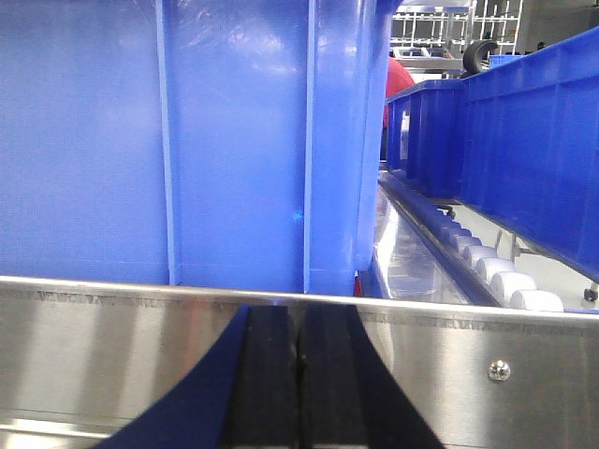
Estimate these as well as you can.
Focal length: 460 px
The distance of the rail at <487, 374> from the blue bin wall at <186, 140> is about 17.5 centimetres.
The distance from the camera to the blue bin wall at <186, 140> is 21.1 centimetres.
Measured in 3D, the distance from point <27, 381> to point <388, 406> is 23.2 centimetres.
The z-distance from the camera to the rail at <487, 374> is 21.4 centimetres.
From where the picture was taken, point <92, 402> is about 24.3 centimetres away.
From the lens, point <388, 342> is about 22.6 centimetres away.
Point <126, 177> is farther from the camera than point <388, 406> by 15.4 centimetres.
